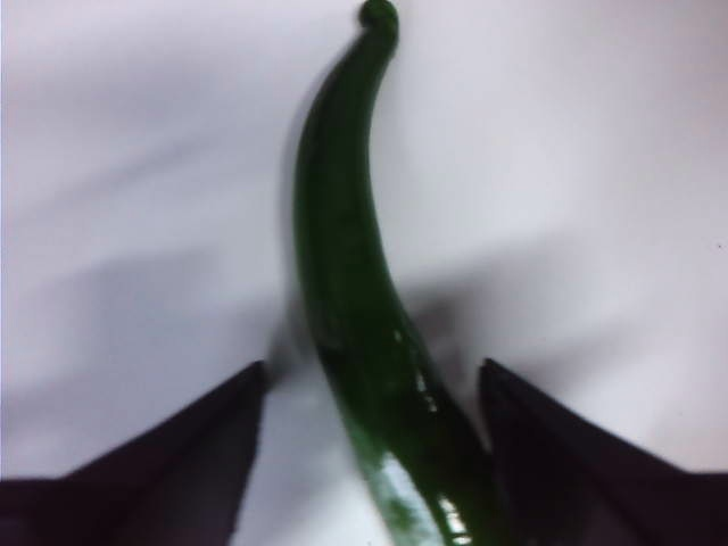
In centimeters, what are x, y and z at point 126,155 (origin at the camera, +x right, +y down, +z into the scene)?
(-6.8, -3.3, 14.4)

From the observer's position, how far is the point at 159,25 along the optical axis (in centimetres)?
14.7

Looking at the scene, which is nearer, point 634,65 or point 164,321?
point 164,321

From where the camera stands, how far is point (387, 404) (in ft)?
0.382

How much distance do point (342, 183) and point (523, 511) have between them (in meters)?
0.083

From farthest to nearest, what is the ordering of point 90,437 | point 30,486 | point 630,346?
point 630,346
point 90,437
point 30,486

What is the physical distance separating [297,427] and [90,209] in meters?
0.082

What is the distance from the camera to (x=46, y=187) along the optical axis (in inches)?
5.52

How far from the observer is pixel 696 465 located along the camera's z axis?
0.524 feet

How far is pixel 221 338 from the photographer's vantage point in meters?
0.144

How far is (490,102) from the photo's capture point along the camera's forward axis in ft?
0.521

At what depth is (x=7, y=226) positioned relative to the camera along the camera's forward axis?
0.453ft

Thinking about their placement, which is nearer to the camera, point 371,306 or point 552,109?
point 371,306

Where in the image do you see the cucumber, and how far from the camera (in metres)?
(370, 342), 0.119 metres

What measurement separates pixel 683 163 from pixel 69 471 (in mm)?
200

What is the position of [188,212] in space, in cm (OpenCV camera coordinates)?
(-5.2, -1.7, 14.5)

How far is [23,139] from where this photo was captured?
140 millimetres

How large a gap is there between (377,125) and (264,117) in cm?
3.3
